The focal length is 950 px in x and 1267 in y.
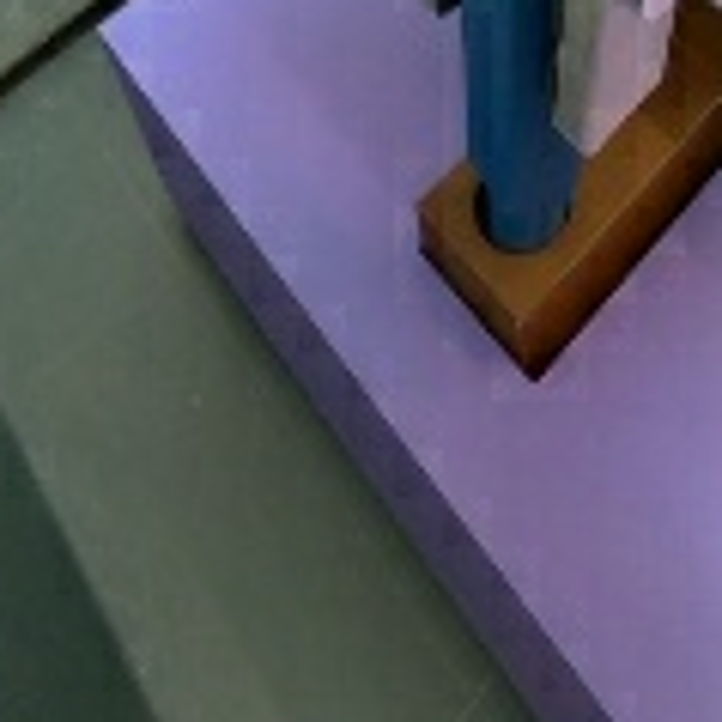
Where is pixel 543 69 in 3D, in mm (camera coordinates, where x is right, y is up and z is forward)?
(28, 34, 144)

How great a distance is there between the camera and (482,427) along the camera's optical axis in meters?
0.173

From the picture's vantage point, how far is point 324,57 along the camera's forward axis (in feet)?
0.719

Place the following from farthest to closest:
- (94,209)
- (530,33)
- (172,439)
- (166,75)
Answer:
(94,209)
(172,439)
(166,75)
(530,33)

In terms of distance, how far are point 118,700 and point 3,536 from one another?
0.038 m

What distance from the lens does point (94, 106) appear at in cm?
30.8

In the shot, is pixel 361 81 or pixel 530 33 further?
pixel 361 81

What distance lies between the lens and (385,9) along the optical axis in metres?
0.222

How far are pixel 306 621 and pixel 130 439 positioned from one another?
63 millimetres

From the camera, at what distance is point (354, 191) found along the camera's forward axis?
201mm

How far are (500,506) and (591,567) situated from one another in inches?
0.69

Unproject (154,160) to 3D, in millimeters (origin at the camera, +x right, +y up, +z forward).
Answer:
(-56, 42, 266)

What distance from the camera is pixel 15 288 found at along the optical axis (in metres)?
0.283

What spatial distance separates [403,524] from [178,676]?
5.6 centimetres

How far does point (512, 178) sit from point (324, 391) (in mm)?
71

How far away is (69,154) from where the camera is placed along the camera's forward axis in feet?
0.987

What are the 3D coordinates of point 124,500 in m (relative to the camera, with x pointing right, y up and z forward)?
(-0.057, -0.025, 0.247)

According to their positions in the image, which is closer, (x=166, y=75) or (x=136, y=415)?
(x=166, y=75)

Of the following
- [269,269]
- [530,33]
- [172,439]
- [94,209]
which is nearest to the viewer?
[530,33]

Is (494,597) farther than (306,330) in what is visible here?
No

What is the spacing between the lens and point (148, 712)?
0.222 meters

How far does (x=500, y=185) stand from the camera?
165 mm

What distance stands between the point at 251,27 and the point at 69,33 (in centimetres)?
12.2
